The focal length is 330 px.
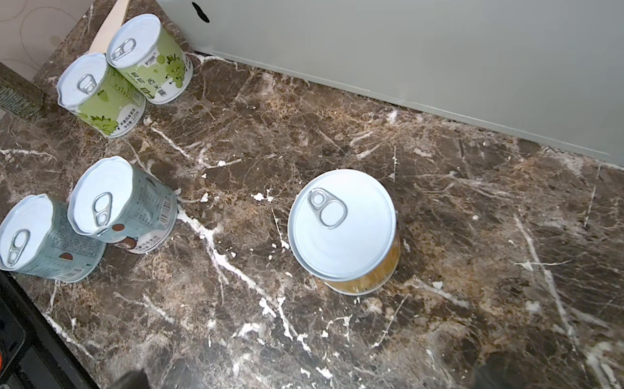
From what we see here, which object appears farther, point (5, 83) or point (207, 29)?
point (5, 83)

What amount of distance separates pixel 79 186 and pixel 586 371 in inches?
16.82

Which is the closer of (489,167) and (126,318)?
(489,167)

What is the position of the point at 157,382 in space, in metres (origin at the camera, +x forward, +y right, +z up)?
(0.285, -0.136, -0.155)

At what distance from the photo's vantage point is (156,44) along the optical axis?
1.209ft

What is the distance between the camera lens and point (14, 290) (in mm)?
377

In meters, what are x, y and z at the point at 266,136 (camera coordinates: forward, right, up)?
(0.350, -0.049, 0.057)

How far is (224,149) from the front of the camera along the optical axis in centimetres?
36.1

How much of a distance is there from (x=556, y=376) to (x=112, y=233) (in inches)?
13.98

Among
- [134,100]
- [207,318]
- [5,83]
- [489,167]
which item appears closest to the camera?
[489,167]

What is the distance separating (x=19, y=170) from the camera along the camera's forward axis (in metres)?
0.460

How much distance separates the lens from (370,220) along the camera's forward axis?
0.719ft

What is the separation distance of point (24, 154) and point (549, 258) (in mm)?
636

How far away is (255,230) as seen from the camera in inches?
12.29

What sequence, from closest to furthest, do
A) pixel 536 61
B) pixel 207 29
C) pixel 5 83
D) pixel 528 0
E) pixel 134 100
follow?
pixel 528 0, pixel 536 61, pixel 207 29, pixel 134 100, pixel 5 83

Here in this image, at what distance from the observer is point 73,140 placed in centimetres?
44.7

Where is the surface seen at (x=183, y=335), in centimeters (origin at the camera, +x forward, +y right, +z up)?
(29.4, -11.6, -11.9)

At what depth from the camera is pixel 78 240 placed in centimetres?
33.2

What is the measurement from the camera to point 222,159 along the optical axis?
1.170 ft

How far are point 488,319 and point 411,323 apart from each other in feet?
0.172

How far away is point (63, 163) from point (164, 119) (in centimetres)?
15.7

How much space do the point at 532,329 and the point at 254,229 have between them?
22.9cm

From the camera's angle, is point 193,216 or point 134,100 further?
point 134,100
